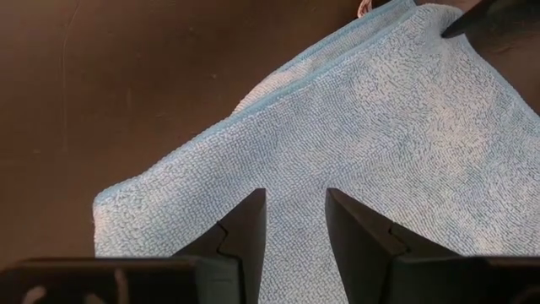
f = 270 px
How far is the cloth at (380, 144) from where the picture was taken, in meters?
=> around 0.179m
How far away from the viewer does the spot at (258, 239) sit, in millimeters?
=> around 82mm
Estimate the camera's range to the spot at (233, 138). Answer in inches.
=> around 6.2in
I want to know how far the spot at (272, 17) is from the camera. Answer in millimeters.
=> around 196mm
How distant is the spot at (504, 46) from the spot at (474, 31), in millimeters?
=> around 33mm
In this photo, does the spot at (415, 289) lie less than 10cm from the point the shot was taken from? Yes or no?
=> yes
